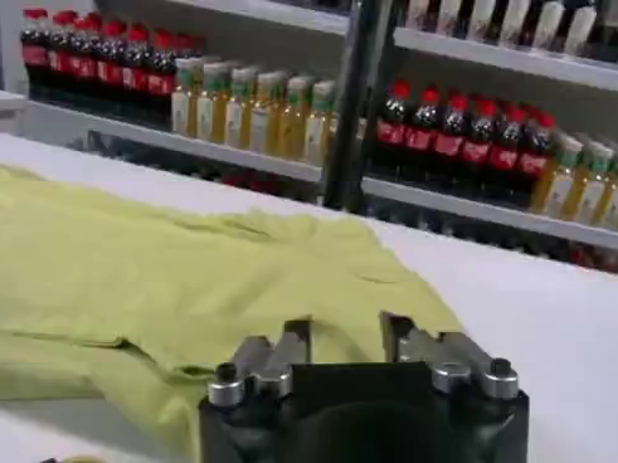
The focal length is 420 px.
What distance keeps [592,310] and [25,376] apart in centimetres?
50.4

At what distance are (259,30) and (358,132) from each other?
22.76 inches

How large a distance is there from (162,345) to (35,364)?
6.9cm

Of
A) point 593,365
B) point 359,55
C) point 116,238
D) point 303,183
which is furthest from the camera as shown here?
point 303,183

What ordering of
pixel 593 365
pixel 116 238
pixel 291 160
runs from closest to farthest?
pixel 593 365 → pixel 116 238 → pixel 291 160

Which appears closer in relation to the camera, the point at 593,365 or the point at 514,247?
the point at 593,365

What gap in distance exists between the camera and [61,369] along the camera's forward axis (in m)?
0.24

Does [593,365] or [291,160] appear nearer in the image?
[593,365]

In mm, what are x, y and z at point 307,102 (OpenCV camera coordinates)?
(-1, -327, 1070)

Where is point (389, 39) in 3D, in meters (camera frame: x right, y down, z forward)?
(0.177, -0.418, 0.905)

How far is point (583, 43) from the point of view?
897 mm

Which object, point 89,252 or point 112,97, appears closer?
point 89,252

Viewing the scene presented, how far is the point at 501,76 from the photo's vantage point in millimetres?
1150

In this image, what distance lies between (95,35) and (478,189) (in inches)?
41.86

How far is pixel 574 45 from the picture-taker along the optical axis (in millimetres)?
903

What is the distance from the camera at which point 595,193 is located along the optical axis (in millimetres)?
955

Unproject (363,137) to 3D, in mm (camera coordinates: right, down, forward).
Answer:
(124, -211, 942)

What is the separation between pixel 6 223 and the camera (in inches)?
15.55

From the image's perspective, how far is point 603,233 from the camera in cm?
95.9

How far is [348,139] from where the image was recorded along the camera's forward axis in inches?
37.34

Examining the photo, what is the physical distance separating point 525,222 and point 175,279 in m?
0.90

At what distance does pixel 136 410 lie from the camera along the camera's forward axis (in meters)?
0.22

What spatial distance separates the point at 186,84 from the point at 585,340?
3.419ft
